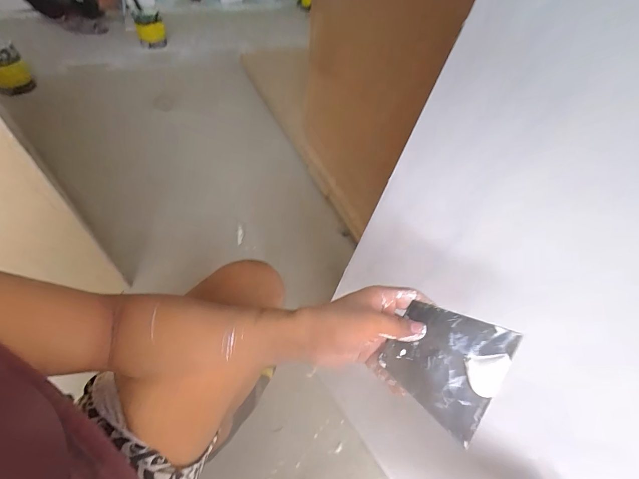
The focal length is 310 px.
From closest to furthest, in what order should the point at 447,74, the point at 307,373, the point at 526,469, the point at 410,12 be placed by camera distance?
the point at 447,74 → the point at 526,469 → the point at 410,12 → the point at 307,373

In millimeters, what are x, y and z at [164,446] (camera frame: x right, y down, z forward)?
(-191, 255, 385)

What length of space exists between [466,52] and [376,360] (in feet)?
1.111

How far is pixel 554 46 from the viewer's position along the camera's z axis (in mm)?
283

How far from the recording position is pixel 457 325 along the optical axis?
1.004ft

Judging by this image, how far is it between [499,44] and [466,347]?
0.296 metres

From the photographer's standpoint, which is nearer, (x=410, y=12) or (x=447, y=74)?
(x=447, y=74)

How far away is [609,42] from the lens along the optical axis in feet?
0.864

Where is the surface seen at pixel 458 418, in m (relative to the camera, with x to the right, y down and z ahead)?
(0.121, 0.156, 0.273)

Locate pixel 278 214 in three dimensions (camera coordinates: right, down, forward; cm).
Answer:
(-20.1, -12.1, 151.7)

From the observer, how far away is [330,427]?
0.744 m

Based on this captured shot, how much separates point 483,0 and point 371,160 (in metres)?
0.842

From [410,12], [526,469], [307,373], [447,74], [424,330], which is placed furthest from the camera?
[307,373]

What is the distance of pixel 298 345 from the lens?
0.309m

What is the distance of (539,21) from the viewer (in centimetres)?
28.3

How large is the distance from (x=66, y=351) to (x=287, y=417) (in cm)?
56.6

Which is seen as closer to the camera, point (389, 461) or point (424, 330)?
point (424, 330)

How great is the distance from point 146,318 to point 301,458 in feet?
1.838

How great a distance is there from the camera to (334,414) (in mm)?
761

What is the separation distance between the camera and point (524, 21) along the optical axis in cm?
28.8

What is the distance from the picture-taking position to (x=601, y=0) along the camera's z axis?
254mm

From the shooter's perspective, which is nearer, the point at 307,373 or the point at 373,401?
the point at 373,401

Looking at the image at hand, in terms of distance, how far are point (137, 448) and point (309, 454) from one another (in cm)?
46.1
